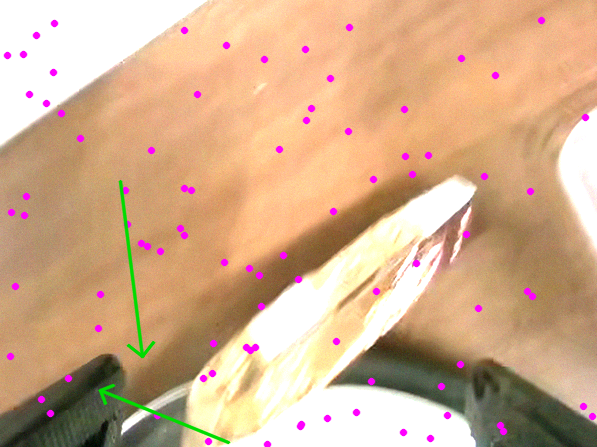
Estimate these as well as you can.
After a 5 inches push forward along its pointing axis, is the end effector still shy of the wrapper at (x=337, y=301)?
no
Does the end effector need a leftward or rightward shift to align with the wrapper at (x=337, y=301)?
right
